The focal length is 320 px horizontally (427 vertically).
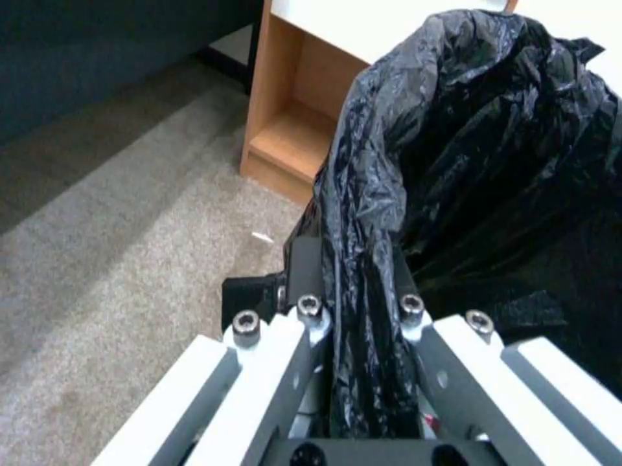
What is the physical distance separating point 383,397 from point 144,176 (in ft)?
2.165

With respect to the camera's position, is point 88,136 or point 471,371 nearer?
point 471,371

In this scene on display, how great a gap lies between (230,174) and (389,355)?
2.216 feet

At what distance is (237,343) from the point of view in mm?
88

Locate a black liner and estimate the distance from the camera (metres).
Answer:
(466, 142), 0.170 metres

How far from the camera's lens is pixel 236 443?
0.061m

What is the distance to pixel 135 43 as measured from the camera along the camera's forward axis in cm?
45.5

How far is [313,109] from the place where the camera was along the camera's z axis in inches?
35.85

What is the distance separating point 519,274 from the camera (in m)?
0.205

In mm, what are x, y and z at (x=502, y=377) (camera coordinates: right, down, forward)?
(43, 24, 69)

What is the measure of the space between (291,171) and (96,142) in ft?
1.337

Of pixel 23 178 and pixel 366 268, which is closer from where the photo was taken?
pixel 366 268

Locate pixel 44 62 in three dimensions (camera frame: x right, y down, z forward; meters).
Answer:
(-0.287, -0.137, 0.338)

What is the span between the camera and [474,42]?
0.149 metres

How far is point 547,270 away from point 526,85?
9.4 centimetres

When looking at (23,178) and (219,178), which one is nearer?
(23,178)

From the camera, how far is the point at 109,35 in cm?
40.7

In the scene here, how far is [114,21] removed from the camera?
1.330ft
